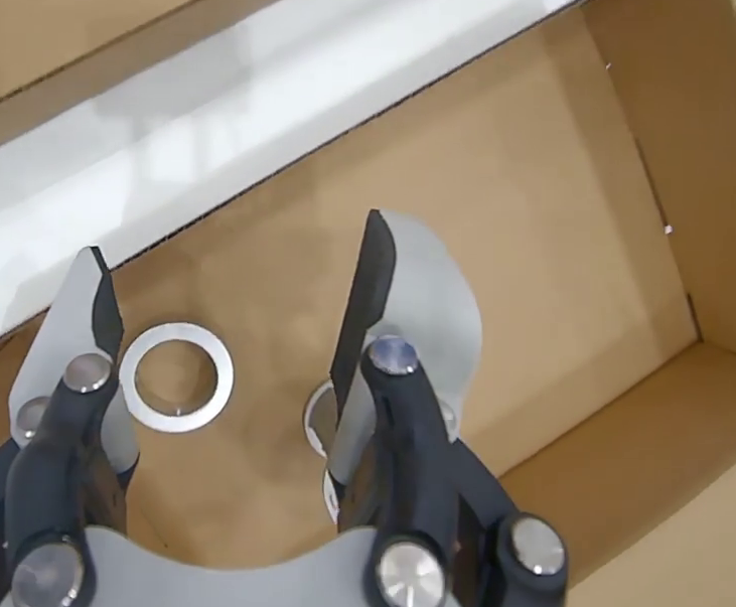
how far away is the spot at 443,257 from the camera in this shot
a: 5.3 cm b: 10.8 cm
b
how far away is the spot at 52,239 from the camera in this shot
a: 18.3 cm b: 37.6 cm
a
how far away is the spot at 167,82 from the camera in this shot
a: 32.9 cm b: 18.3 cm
b
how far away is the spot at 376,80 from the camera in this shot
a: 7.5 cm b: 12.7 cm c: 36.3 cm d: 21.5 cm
d
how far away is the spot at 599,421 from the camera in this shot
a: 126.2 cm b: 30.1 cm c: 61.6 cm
b
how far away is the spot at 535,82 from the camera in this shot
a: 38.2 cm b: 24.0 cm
b
